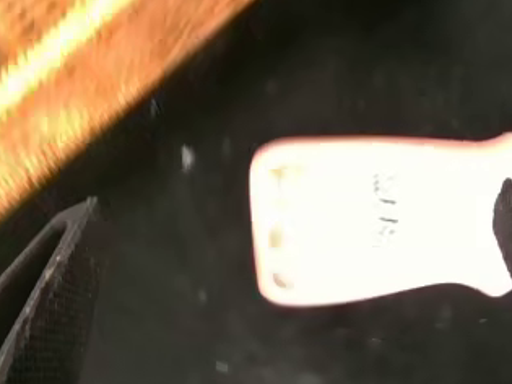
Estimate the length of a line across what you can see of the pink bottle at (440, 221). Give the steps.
True size ≈ 4.5 cm
Edges: (439, 140), (441, 283)
Size in the image = √((441 − 439)² + (283 − 140)²) = 143 px
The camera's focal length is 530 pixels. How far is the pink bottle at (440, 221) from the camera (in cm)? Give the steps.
Distance = focal length × true size ÷ size in the image = 530 × 4.5 ÷ 143 = 16.7 cm
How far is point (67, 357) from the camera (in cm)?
9.6
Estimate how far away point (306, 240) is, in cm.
16.2
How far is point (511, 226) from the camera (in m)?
0.11
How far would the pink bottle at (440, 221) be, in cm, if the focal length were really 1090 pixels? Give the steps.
Distance = focal length × true size ÷ size in the image = 1090 × 4.5 ÷ 143 = 34.3 cm
